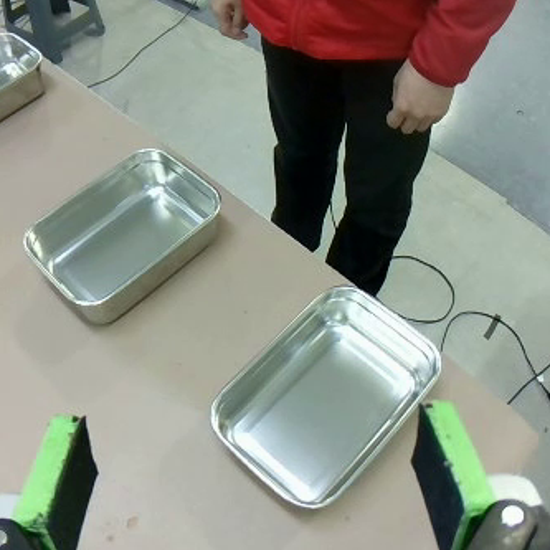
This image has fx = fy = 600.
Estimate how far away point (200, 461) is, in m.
0.498
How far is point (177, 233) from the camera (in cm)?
63.2
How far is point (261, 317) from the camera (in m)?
0.575
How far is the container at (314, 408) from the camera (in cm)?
51.9
